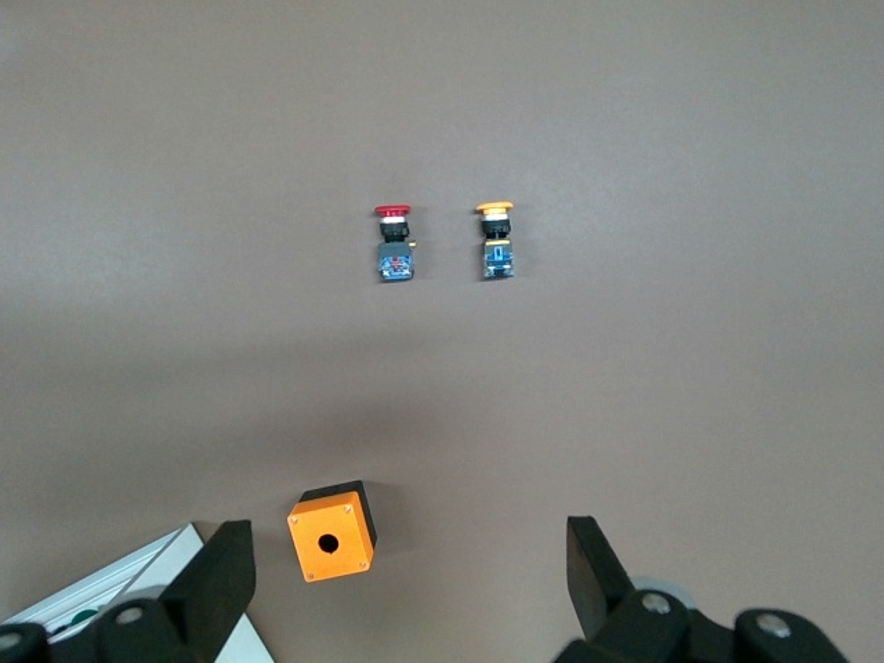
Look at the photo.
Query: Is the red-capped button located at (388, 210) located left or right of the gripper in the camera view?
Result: Left
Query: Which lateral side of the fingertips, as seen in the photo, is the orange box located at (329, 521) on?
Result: Left
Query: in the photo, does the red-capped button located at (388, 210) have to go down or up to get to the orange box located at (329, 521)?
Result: Down
